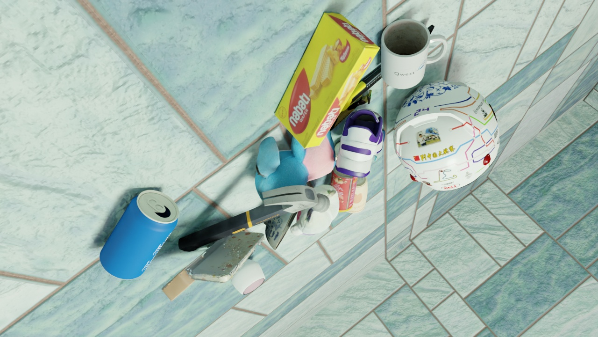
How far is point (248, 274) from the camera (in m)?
1.166
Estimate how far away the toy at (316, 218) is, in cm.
106.6
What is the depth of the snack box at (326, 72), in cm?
68.3
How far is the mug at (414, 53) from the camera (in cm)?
78.6
